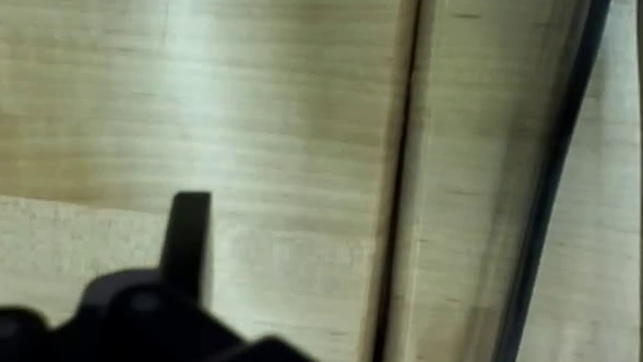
The distance from the camera to the surface at (617, 195) comes out to 226 millimeters.
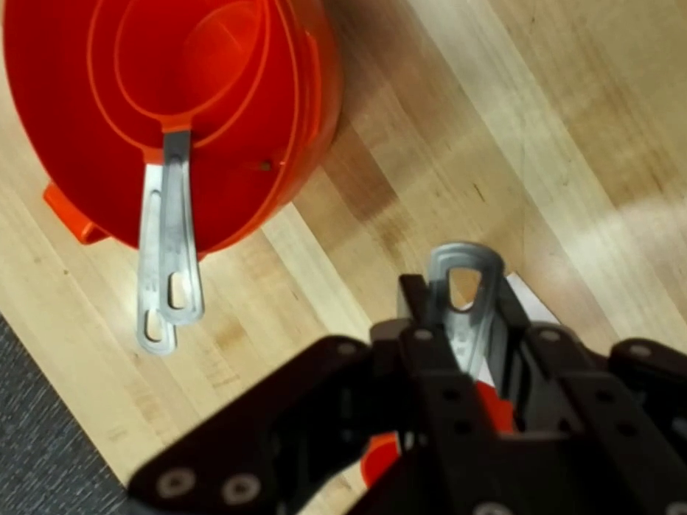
The distance from the camera to the surface at (479, 149) comes out to 239 millimeters.
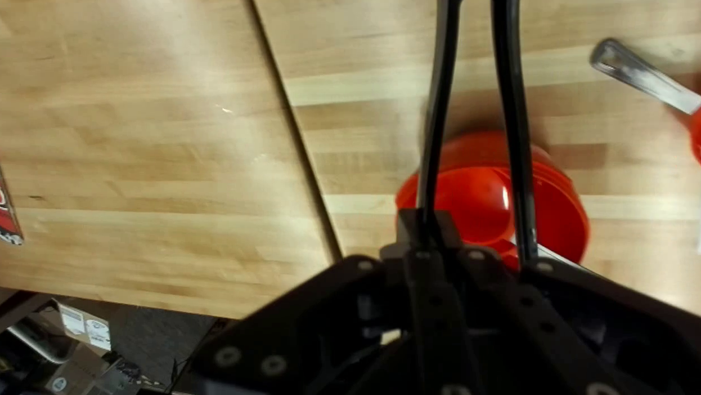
The distance from the camera to the surface at (555, 78) comes out to 304 millimeters.
